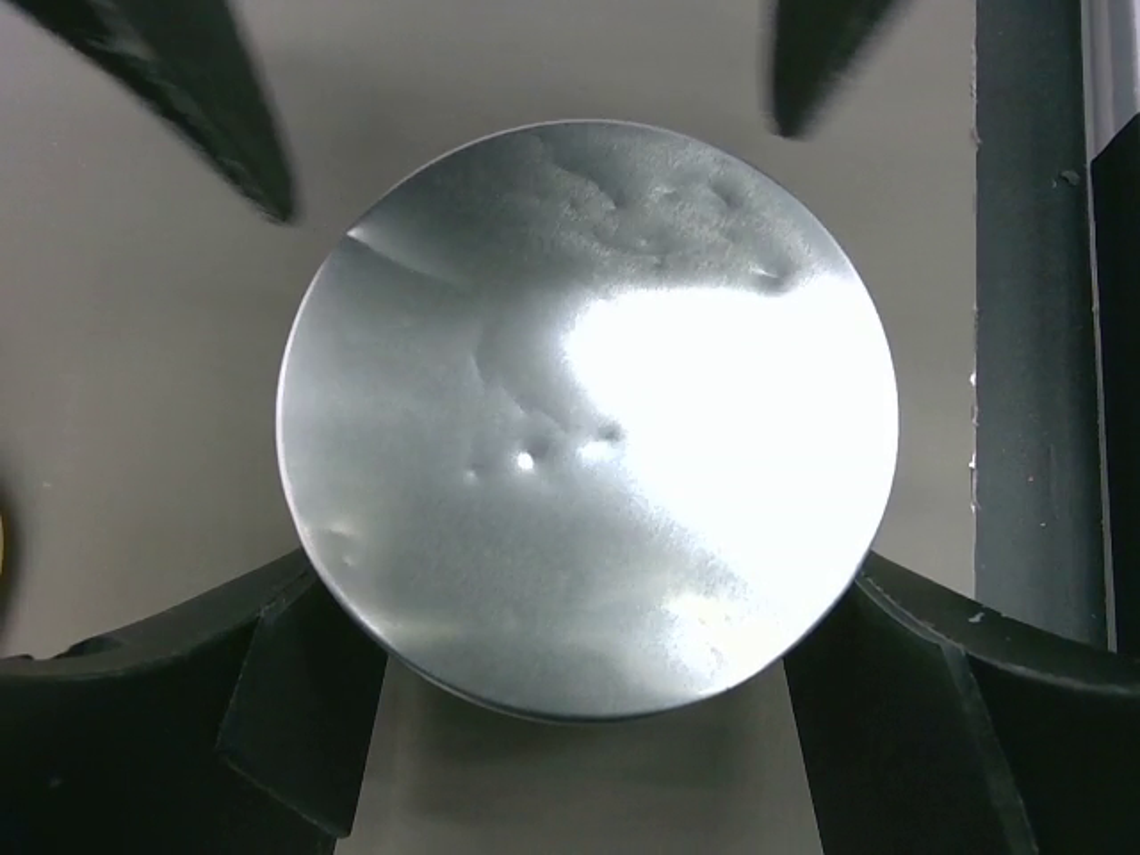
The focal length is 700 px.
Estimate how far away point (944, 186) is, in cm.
17.2
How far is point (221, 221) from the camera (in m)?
0.17
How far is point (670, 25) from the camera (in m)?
0.18
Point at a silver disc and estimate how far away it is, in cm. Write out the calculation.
Position in the image: (588, 408)
Endpoints: (278, 421), (896, 421)
Apparent span = 896 - 278 = 618 px
Physical span ≈ 8.1 cm
Depth = focal length × physical span / apparent span = 700 × 8.1 / 618 = 9.2 cm
